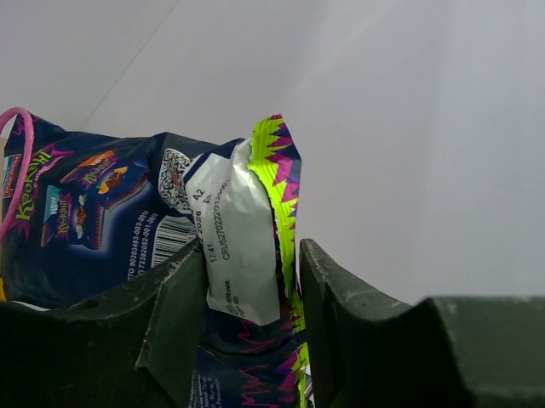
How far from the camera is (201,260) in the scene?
0.425 ft

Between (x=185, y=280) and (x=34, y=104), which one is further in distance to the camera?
(x=34, y=104)

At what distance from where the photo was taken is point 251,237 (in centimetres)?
11.8

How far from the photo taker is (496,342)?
32mm

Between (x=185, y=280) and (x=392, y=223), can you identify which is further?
(x=392, y=223)

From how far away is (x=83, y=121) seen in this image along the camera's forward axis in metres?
0.66

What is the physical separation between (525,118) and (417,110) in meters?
0.17

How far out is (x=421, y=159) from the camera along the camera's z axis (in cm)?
58.6

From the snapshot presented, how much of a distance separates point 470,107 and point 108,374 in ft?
2.07

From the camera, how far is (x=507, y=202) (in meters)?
0.59

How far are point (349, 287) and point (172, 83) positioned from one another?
2.037 ft

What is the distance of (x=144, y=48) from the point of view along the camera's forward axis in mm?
604

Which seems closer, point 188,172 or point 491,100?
point 188,172

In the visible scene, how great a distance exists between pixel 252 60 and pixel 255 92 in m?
0.05

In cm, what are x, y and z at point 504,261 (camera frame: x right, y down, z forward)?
(45.5, 10.4, 63.1)

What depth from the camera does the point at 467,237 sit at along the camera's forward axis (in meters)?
0.62

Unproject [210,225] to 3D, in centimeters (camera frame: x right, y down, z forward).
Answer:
(-2.0, 0.7, 12.1)
